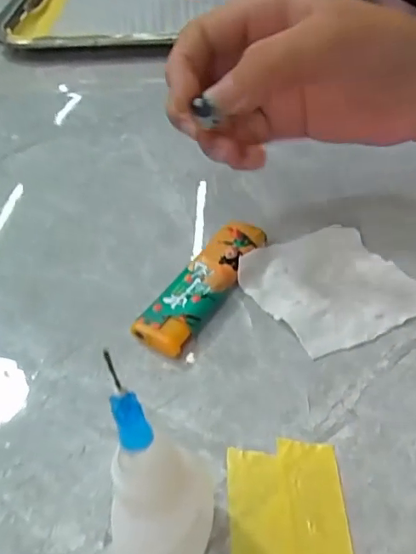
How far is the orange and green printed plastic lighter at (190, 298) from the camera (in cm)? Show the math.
Opposite edges: (250, 224), (151, 349)
Real span ≈ 7.1 cm
Apparent span = sqrt((250 - 151)^2 + (349 - 224)^2) = 159 px
Focal length ≈ 500 px
Distance = focal length * real span / apparent span = 500 * 7.1 / 159 = 22.3 cm
